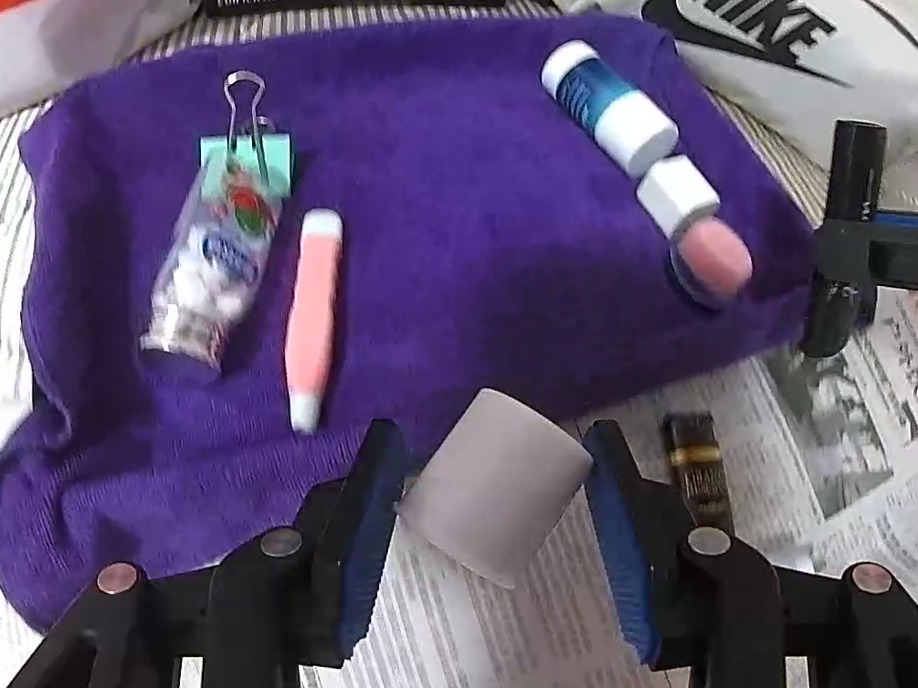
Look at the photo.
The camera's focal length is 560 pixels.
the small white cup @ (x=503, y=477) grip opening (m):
0.027
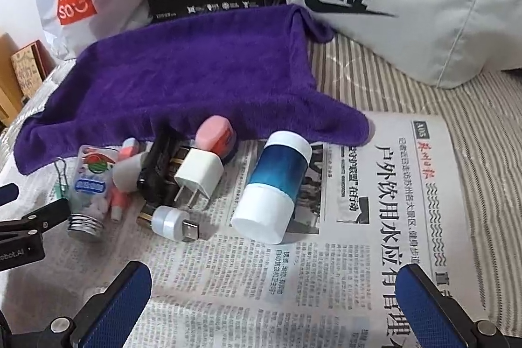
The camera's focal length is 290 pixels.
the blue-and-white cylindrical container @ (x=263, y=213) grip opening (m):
0.034
